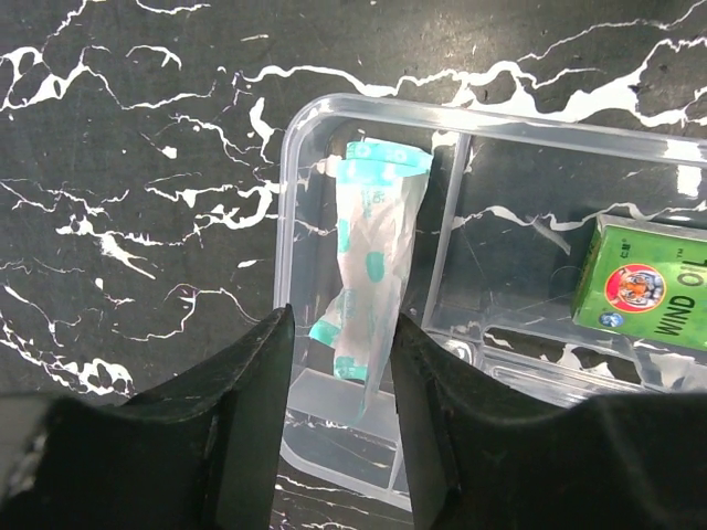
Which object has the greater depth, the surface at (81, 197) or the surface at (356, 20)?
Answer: the surface at (81, 197)
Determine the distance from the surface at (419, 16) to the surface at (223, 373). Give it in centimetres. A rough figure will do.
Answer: 13 cm
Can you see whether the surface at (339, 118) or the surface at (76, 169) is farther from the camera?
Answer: the surface at (76, 169)
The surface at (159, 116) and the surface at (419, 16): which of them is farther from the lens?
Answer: the surface at (159, 116)
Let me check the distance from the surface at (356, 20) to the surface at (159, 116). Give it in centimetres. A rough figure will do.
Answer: 9 cm
